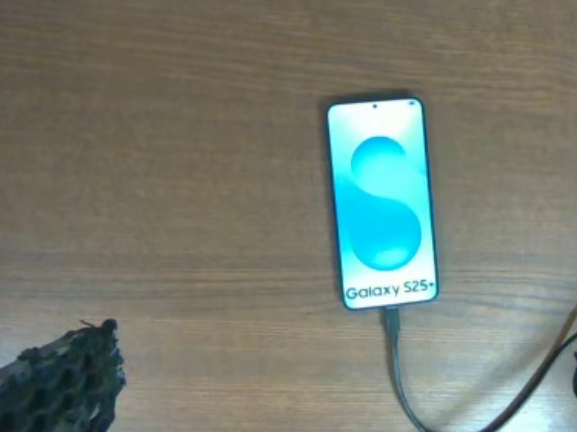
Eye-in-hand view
(1) Figure out the distance from the fingertips to the phone at (376, 128).
Solution: 11.6 inches.
